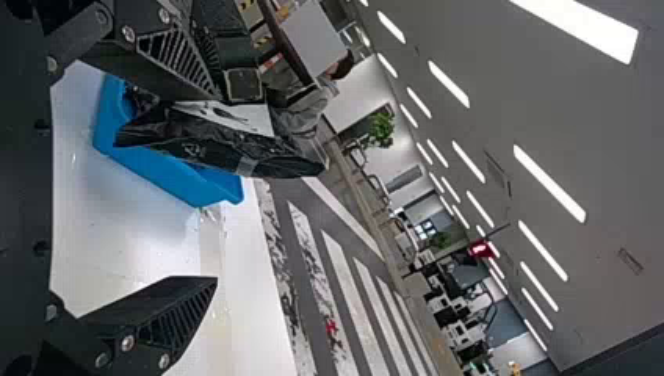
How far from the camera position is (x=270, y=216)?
2879 mm

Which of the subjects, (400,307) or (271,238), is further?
(400,307)

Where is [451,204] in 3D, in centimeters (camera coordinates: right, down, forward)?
(261.4, 41.1, 776.2)

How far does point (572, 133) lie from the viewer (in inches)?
125.69

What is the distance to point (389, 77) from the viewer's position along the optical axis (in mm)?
7468

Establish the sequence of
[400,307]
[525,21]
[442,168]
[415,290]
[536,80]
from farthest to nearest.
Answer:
[442,168], [415,290], [400,307], [536,80], [525,21]

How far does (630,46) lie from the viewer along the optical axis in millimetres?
2014

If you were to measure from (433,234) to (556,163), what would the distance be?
168.25 inches

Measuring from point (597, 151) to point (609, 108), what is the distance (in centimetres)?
54.2

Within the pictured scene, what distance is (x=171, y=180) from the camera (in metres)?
0.489

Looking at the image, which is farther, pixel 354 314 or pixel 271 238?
pixel 354 314

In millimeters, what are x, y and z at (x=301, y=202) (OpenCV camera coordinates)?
(-415, 190, 3946)

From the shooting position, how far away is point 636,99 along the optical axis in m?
2.296

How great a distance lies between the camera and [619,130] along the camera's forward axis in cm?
260.3

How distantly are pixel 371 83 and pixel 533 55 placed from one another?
15.079ft

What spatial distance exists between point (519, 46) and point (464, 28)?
0.988 m

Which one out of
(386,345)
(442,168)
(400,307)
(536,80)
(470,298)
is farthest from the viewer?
(470,298)

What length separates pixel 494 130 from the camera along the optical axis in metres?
4.852

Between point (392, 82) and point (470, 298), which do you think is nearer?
point (392, 82)

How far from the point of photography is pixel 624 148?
104.50 inches

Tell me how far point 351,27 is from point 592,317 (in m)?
7.139

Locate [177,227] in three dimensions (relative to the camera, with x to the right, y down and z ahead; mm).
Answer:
(-235, 61, 498)

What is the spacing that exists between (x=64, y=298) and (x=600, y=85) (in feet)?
10.720
